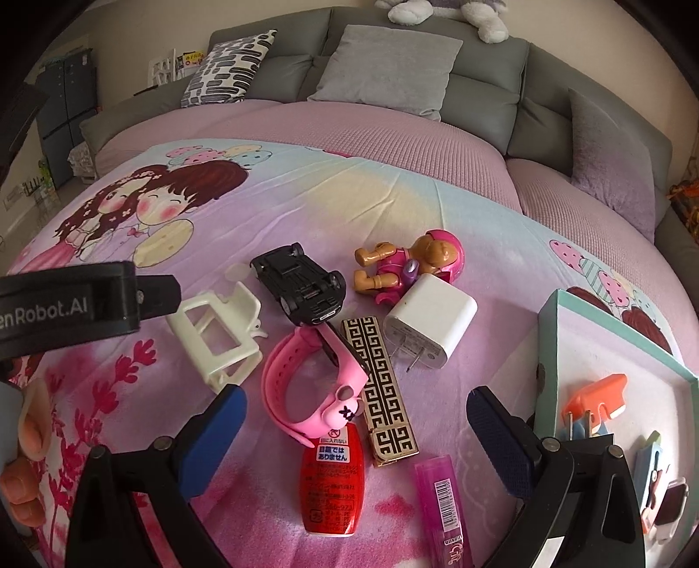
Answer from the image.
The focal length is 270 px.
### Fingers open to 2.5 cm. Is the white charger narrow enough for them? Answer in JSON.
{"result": false}

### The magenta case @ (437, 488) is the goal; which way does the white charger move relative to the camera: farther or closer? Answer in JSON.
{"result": "closer"}

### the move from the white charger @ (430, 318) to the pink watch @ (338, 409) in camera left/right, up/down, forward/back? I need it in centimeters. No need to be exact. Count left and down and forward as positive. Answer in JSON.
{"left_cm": 5, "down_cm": 3, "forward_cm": -4}

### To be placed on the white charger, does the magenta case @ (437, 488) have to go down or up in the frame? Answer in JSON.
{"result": "up"}

